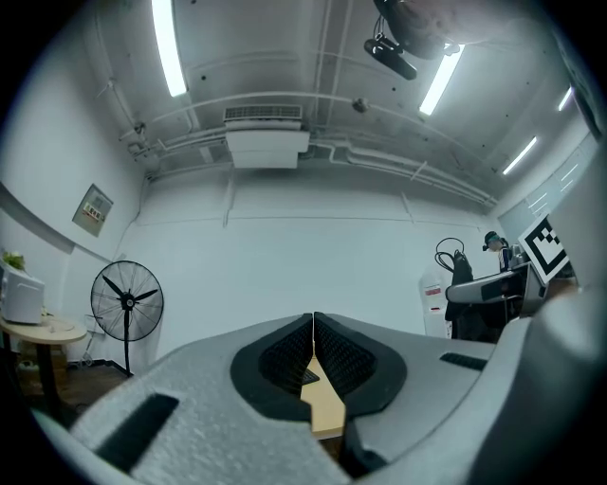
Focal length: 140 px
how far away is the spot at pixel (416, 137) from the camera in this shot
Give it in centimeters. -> 179.8 cm
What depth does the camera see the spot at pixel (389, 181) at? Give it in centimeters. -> 225.3 cm
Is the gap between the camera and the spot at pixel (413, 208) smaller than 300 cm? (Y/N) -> Y
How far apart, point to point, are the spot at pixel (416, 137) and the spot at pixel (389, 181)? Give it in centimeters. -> 96.8 cm
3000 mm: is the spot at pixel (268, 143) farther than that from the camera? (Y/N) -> N
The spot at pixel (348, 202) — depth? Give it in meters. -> 1.888 m
